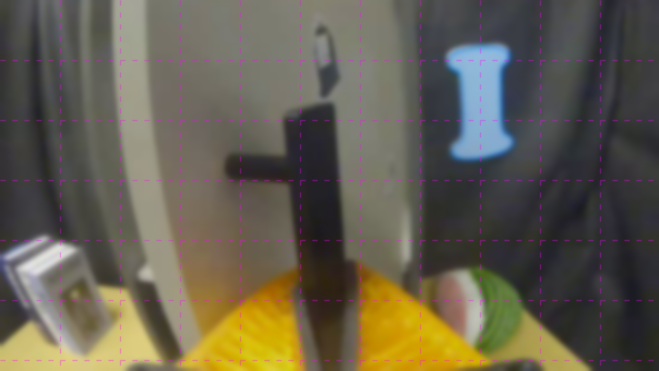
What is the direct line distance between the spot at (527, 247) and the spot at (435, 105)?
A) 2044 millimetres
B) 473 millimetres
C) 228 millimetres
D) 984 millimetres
B
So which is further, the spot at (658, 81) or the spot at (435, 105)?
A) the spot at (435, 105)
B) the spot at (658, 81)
A
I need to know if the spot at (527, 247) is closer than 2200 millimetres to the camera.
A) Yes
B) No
A
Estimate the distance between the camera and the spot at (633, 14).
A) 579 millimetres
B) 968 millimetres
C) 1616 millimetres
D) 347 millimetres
A
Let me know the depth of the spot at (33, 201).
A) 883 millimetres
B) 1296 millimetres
A
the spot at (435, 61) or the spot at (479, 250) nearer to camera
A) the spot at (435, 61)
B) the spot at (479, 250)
A
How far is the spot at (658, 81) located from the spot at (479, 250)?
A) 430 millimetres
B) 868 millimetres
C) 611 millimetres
C
